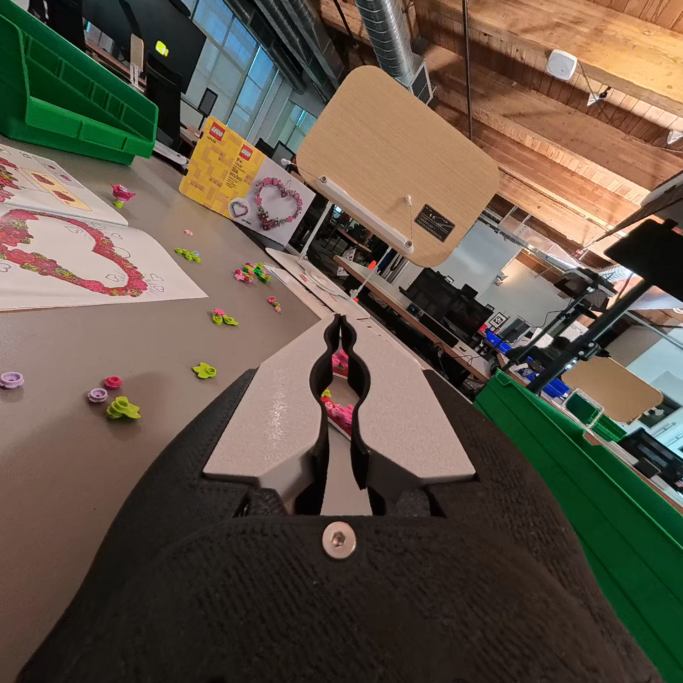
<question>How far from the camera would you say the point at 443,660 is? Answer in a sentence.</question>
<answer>Relative to the camera, the point at 443,660 sits at a depth of 38mm.</answer>
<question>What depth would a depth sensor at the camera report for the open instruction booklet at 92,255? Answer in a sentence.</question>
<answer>From the viewpoint of this photo, the open instruction booklet at 92,255 is 230mm away.</answer>
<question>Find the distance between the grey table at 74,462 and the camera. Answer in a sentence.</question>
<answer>Measured from the camera, the grey table at 74,462 is 121mm away.</answer>
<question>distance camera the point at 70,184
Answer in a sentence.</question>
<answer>From the lens, the point at 70,184 is about 303mm away.</answer>
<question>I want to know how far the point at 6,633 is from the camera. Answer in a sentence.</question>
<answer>From the lens, the point at 6,633 is about 81mm away.</answer>
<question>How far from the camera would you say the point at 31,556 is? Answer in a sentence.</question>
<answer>Measured from the camera, the point at 31,556 is 94mm away.</answer>
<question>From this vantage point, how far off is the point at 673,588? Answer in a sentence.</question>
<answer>The camera sees the point at 673,588 at a depth of 186mm.</answer>
